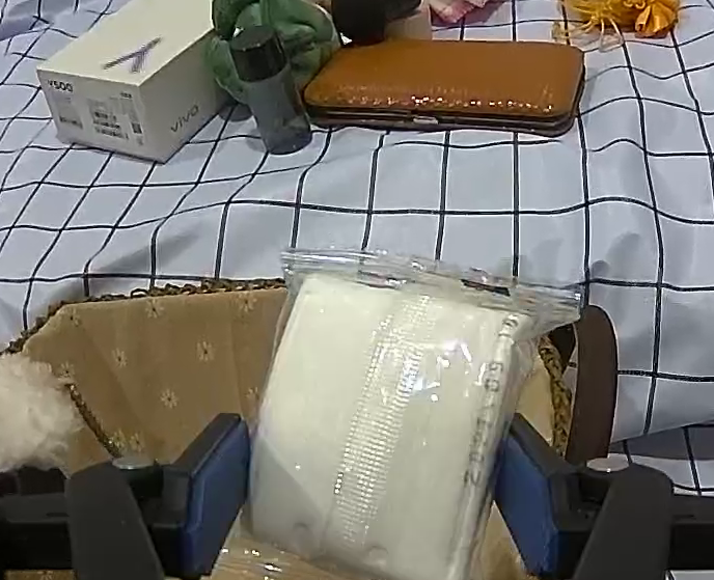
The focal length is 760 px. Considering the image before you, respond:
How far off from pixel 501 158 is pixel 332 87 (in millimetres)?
113

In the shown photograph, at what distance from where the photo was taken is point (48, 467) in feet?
0.627

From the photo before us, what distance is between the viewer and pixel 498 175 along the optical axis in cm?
37.1

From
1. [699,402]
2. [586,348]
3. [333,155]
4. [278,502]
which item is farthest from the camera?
[333,155]

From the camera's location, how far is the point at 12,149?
48.1 cm

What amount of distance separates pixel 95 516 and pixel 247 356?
0.280 meters

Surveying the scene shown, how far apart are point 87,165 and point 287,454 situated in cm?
36.9

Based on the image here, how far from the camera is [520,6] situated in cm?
51.0

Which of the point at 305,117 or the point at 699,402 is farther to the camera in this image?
the point at 305,117

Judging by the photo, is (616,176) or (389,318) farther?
(616,176)

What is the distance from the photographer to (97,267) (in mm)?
375

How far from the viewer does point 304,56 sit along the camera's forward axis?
43.7 cm

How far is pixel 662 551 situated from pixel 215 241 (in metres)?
0.318

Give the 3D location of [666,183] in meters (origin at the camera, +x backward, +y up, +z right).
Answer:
(-0.354, 0.051, 0.151)

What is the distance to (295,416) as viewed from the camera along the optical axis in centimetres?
14.1

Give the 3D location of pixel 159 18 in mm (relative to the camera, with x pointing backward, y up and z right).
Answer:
(-465, 173, -128)

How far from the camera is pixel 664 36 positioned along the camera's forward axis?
45.1cm

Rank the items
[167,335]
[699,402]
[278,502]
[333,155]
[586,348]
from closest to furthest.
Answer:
[278,502] < [586,348] < [699,402] < [167,335] < [333,155]

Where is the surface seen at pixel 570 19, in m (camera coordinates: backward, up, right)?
(-0.486, 0.181, 0.143)

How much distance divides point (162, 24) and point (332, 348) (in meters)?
0.380

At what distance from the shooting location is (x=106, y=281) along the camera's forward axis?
0.375 metres

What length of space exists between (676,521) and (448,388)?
2.19 inches

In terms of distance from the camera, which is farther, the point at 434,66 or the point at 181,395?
the point at 434,66
